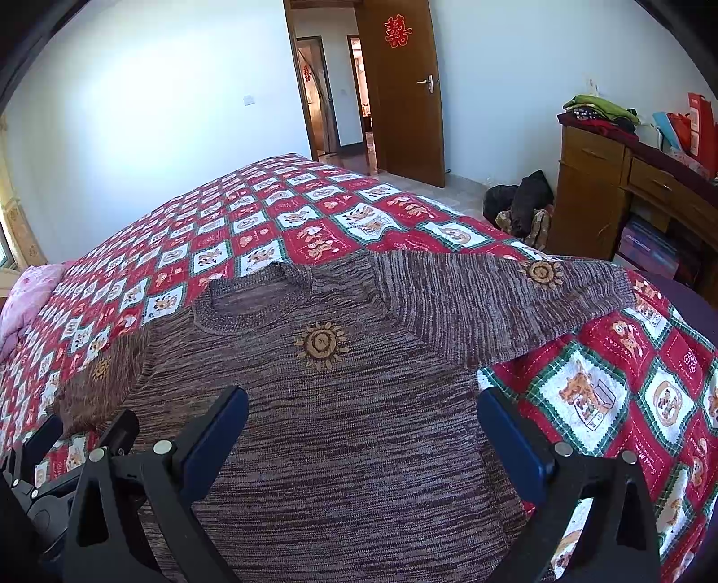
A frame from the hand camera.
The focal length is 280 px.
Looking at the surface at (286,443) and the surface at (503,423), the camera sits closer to the surface at (503,423).
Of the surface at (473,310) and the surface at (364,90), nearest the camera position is the surface at (473,310).
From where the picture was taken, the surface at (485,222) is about 154 centimetres away.
